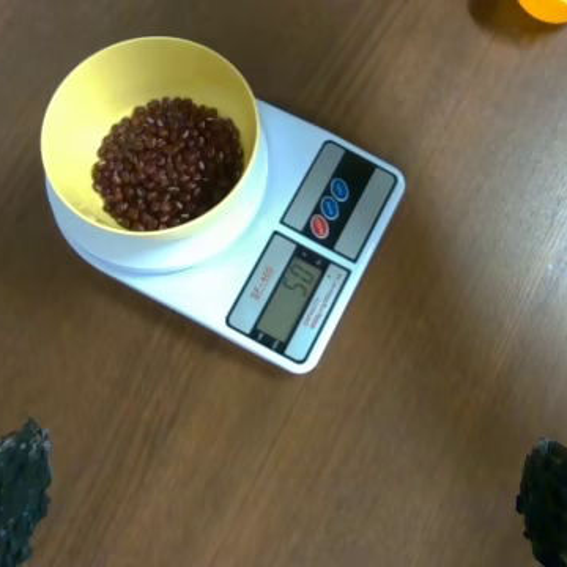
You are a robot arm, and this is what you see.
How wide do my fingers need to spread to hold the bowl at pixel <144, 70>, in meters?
About 0.120m
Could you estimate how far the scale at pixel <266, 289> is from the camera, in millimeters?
About 321mm
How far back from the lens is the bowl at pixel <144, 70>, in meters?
About 0.307m
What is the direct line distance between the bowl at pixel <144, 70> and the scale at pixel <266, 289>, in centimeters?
About 15.2cm
